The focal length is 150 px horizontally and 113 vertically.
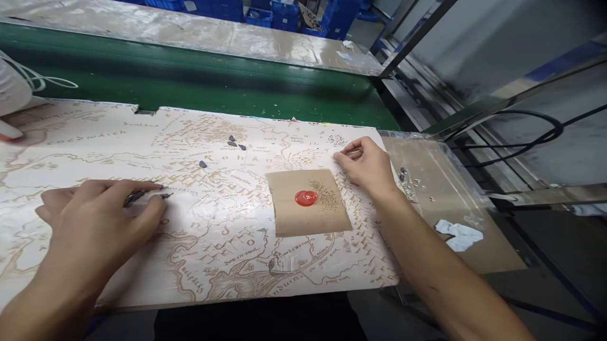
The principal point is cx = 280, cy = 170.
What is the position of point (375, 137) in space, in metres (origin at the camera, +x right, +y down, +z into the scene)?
(0.257, -0.118, 0.400)

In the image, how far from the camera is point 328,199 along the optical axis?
0.934ft

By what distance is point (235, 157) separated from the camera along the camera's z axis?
0.31m

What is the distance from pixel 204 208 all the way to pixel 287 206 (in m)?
0.14

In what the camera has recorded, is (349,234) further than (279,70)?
No

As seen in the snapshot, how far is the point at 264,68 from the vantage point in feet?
1.64

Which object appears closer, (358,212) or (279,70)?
(358,212)

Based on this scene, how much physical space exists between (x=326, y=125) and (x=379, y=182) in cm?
24.0

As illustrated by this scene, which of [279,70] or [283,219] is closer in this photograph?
[283,219]

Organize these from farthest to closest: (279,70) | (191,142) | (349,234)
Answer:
1. (279,70)
2. (191,142)
3. (349,234)

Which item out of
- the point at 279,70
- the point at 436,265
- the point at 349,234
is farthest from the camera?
the point at 279,70

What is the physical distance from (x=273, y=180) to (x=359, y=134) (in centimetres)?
29.1

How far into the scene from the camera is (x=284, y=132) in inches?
14.06

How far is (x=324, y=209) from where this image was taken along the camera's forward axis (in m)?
0.28

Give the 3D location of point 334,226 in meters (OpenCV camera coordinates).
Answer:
(0.095, 0.131, 0.261)

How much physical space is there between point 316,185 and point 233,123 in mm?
266

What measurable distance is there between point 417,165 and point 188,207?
532mm

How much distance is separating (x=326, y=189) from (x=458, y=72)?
0.74 meters

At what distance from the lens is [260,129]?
1.149ft

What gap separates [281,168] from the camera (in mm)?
308

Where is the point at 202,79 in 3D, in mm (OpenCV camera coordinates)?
(-220, -341, 417)

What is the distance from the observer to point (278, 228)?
0.813 ft

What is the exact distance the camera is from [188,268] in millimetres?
208
